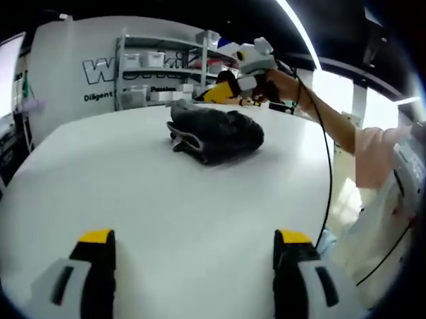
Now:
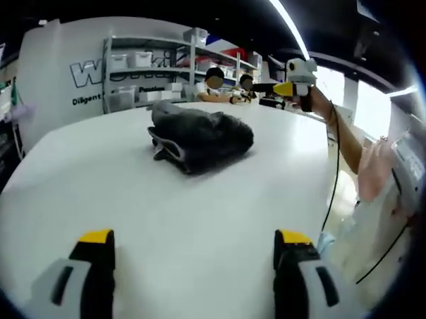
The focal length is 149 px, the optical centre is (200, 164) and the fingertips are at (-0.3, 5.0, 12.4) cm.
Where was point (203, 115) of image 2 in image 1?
[221, 112]
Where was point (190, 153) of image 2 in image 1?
[208, 146]
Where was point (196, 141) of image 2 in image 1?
[214, 135]
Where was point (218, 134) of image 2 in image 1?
[234, 130]
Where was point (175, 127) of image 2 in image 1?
[196, 122]
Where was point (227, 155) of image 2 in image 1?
[240, 151]
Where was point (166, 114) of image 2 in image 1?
[185, 110]
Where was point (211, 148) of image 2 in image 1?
[227, 143]
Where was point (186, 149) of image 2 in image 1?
[205, 142]
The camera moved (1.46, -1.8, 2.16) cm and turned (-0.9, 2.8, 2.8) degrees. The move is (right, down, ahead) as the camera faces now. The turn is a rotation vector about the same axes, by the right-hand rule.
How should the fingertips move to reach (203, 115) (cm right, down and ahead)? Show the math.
Match in image 1: (221, 112)
Lens distortion: small
With the camera's turn undone = (221, 112) rotated by (0.9, -2.8, -2.8) degrees = (211, 109)
Parallax in x = 211 - 203 = 8 px, too small to triangulate
Estimated depth ≈ 21.4 cm
Right of the camera ≈ 0.5 cm
Down from the camera ≈ -7.3 cm
Offset = (right, down, depth) - fingertips = (0.5, -7.3, 21.4) - (-0.3, 5.0, 12.4) = (0.8, -12.3, 9.0) cm
Between the fingers? no
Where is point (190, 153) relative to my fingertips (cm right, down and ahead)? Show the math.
Match in image 1: (208, 146)
Lens distortion: small
With the camera's turn undone = (208, 146) rotated by (0.9, -2.8, -2.8) degrees = (200, 143)
Parallax in x = 200 - 190 = 10 px
Pixels from centre = 200 - 200 = 0 px
Depth = (focal length * move right - pixels from centre * move ahead) / parallax = (149 * 1.46 - 0 * 2.16) / 10 = (217.54 - 0) / 10 = 217.54 / 10 = 21.8 cm
Right of the camera = (x - centre x) * depth / focal length = (190 - 200) * 21.8 / 149 = -1.5 cm
Down from the camera = (y - centre y) * depth / focal length = (153 - 164) * 21.8 / 149 = -1.6 cm
Offset = (right, down, depth) - fingertips = (-1.5, -1.6, 21.8) - (-0.3, 5.0, 12.4) = (-1.2, -6.6, 9.4) cm
Between the fingers? no
